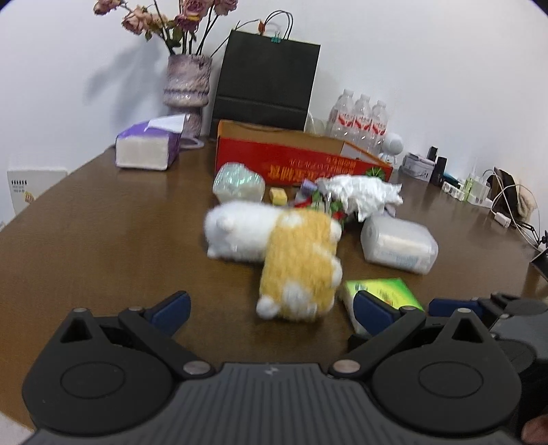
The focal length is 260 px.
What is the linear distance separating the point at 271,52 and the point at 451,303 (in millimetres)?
686

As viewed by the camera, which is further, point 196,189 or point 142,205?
point 196,189

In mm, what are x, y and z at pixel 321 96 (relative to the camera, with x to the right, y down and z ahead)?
(156, -430, 732)

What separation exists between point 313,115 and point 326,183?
56.1cm

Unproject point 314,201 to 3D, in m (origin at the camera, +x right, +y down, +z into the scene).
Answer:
(0.050, -0.034, 0.299)

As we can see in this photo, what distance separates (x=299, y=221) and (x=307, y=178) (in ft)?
0.797

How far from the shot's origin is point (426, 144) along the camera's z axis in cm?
83.9

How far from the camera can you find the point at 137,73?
0.621m

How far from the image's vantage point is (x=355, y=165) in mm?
427

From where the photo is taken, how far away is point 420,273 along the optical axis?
265 millimetres

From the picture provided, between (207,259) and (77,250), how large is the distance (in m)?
0.137

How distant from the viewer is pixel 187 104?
1.954ft

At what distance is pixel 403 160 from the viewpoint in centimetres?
86.6

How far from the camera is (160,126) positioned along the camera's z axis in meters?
0.406

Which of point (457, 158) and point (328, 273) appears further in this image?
point (457, 158)

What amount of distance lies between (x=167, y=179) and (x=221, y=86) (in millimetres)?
367

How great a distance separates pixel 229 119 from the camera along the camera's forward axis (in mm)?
642

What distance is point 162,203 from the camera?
1.026 feet

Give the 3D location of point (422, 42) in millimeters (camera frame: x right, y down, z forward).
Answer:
(546, -686, 622)

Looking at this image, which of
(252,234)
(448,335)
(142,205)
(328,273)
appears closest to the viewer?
(448,335)

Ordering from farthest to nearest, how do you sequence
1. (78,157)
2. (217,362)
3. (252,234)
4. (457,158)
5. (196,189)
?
(457,158)
(78,157)
(196,189)
(252,234)
(217,362)

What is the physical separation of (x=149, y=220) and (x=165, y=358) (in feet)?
0.797

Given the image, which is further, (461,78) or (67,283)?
(461,78)
